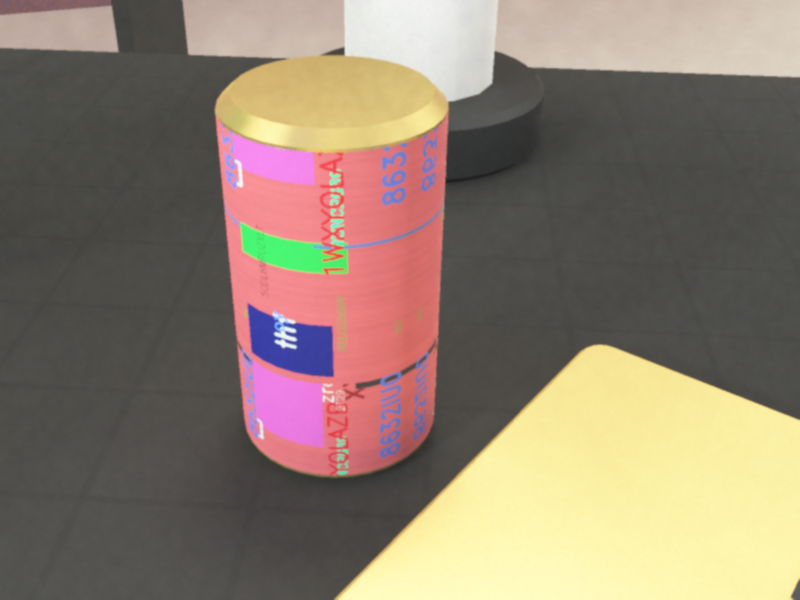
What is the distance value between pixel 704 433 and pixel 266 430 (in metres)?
0.144

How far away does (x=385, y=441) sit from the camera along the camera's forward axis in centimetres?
29.8

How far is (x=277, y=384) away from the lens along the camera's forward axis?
0.286m

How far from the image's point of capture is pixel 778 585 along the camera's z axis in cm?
25.7

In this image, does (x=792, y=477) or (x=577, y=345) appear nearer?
(x=792, y=477)

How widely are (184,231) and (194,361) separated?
10.5 centimetres

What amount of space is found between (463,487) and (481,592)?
0.040 metres

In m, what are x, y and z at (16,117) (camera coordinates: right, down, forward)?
(-0.229, -0.109, 0.559)

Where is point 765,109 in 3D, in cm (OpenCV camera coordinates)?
(23.1, -12.0, 59.1)

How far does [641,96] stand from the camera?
1.989 feet

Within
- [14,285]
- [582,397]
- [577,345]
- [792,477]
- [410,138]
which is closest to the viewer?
[410,138]

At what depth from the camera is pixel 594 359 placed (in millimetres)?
344

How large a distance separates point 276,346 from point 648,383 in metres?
0.137

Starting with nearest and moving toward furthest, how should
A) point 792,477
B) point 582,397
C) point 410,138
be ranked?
point 410,138
point 792,477
point 582,397

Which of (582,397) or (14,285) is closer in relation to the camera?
(582,397)

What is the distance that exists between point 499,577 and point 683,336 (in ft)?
0.528

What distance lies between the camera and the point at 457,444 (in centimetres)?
32.1

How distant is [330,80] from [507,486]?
133mm

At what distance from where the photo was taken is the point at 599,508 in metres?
0.280

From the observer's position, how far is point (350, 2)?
490 mm

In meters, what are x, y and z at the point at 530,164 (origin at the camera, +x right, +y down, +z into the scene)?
(0.072, -0.075, 0.515)

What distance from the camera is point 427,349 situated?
295mm

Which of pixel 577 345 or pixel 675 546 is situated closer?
pixel 675 546
